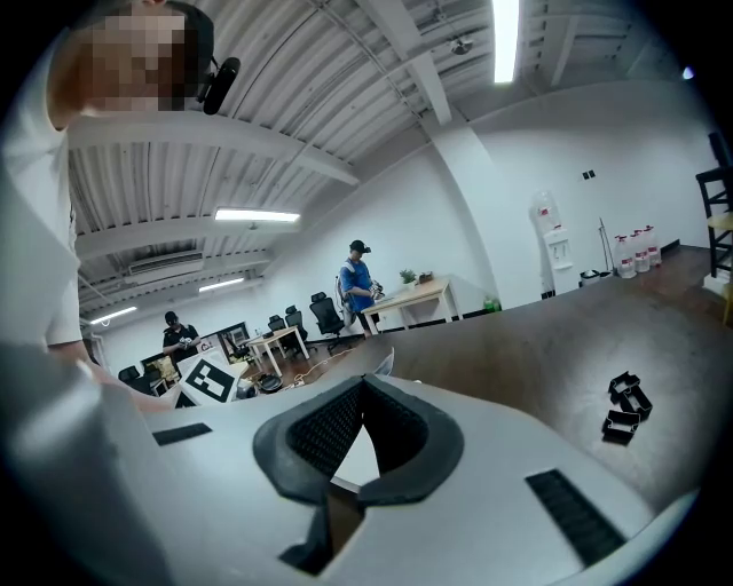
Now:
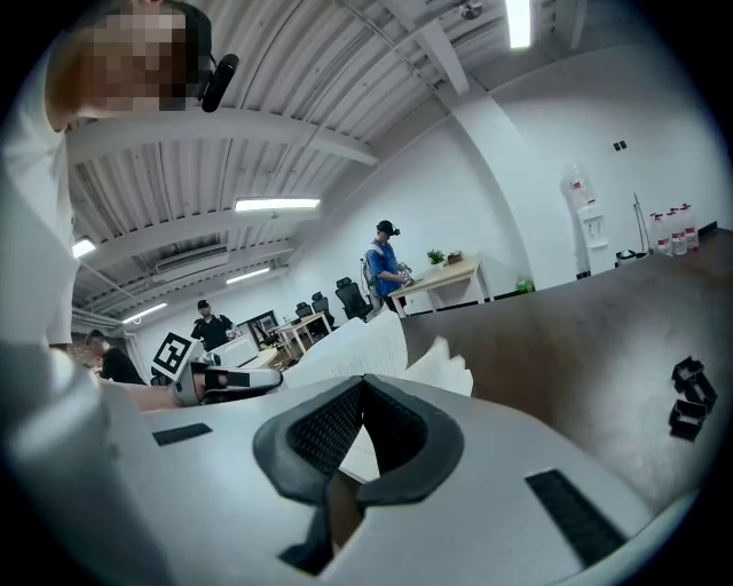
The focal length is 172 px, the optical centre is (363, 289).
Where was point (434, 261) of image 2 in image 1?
[406, 280]
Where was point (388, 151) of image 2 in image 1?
[369, 173]
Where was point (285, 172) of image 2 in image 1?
[268, 185]
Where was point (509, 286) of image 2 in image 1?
[476, 305]
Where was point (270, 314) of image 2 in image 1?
[242, 325]
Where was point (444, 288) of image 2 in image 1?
[415, 307]
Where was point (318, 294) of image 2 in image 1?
[292, 308]
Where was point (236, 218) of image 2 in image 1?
[215, 225]
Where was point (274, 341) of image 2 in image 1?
[244, 354]
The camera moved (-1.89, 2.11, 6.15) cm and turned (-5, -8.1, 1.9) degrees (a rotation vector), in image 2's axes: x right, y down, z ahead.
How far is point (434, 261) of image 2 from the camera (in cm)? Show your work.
In image 1: (406, 280)
Lens distortion: small
With the camera's turn undone = (406, 280) rotated by (5, 8.1, -1.9) degrees = (433, 262)
Parallax in x = 433 − 434 = -1 px, too small to triangulate
Depth by eye ≈ 214.6 cm
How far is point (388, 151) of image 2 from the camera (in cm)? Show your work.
In image 1: (369, 173)
Lens distortion: too large to triangulate
Depth by eye ≈ 229.5 cm
